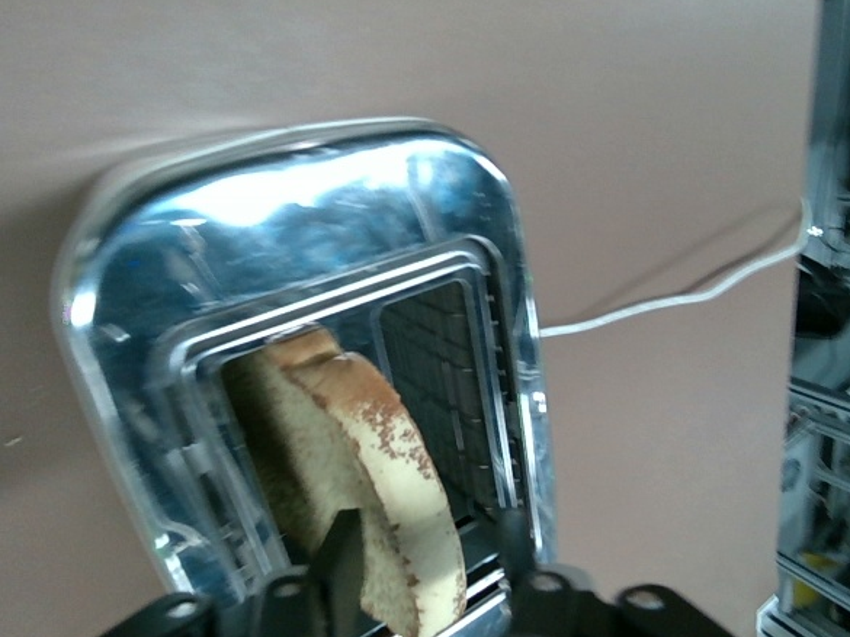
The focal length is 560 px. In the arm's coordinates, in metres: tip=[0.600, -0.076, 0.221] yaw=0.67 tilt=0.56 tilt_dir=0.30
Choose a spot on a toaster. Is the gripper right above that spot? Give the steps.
Toaster: at (292, 216)
Where the gripper would land: (431, 537)
Offset right in the picture ~ -0.020 m
Offset up in the picture ~ 0.090 m
Picture right, in the arm's axes = (cos(yaw), sin(yaw)) = (cos(0.67), sin(0.67)) = (0.784, 0.621)
Picture up, in the arm's axes = (-sin(yaw), cos(yaw)) = (-0.621, 0.784)
Move = offset right * picture right + offset up * picture up = -0.020 * (0.784, 0.621) + 0.090 * (-0.621, 0.784) = (-0.072, 0.058) m
Target = tip + move = (0.600, -0.076) + (-0.072, 0.058) = (0.528, -0.018) m
Length of the move = sqrt((-0.072)**2 + 0.058**2) = 0.092 m
Lined up (within 0.02 m)? 0.092 >= 0.02, so no
